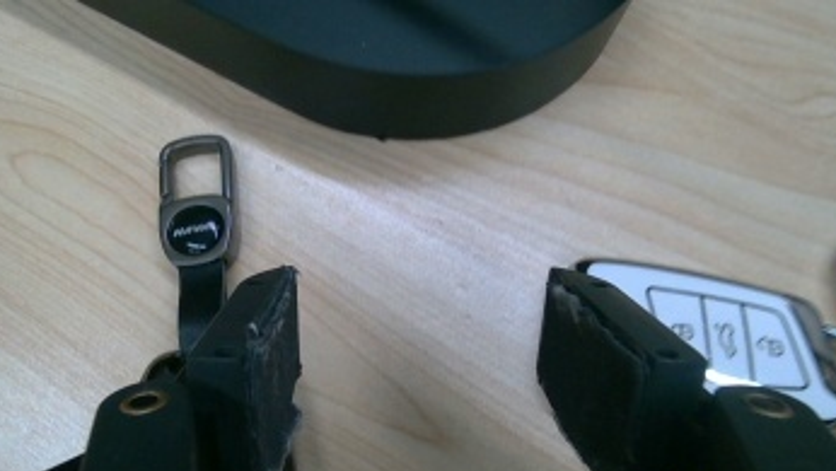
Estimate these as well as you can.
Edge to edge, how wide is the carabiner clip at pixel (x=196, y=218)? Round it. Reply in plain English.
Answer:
Around 2 cm, I'd say.
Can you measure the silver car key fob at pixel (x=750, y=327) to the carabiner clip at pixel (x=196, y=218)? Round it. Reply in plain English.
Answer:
Around 15 cm.
